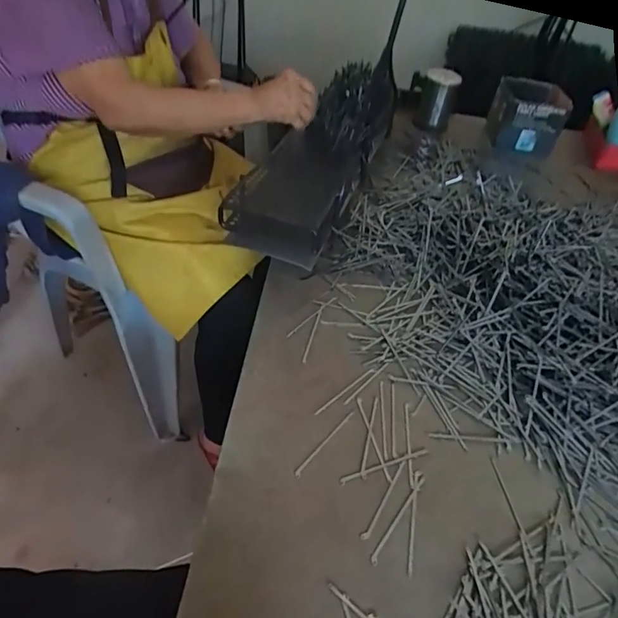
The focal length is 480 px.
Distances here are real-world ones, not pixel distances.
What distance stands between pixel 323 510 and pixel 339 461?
0.185 feet

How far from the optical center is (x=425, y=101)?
1017mm

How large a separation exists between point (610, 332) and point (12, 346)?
130.4 cm

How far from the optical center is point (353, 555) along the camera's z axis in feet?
1.520

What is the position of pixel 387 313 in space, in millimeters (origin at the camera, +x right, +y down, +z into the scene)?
(113, 6, 694)

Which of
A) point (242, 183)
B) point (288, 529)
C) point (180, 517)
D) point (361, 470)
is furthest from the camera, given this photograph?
point (180, 517)

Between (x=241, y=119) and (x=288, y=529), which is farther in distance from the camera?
(x=241, y=119)

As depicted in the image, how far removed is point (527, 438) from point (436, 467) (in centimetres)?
12.4

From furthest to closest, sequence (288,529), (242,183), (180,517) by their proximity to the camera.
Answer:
(180,517), (242,183), (288,529)

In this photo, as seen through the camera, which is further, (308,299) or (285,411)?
(308,299)

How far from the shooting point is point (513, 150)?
41.61 inches

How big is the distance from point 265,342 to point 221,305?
0.537ft

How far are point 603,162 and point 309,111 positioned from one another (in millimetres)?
713

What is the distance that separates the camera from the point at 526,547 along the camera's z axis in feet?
1.592

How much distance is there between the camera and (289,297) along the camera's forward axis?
68.8cm

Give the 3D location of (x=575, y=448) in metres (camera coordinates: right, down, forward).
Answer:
(0.315, 0.165, 0.566)

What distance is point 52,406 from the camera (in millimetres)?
1147

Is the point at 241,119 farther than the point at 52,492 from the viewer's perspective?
No

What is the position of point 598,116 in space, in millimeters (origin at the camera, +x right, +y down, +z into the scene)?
(634, -421, 1048)

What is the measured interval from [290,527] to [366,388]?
19.3 cm

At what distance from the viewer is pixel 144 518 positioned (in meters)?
0.954

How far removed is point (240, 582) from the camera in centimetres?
43.7

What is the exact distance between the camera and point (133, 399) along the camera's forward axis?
1.140 meters
